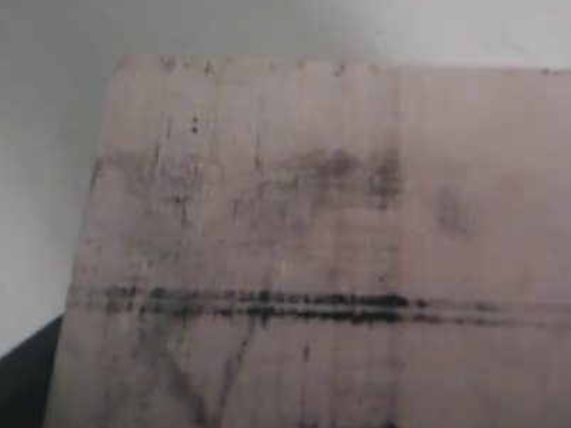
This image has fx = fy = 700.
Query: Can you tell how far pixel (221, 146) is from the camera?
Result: approx. 10.9 centimeters
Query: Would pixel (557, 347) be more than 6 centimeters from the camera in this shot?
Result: yep
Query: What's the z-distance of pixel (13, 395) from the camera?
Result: approx. 9.1 centimeters
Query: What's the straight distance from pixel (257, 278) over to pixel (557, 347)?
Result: approx. 4.3 centimeters
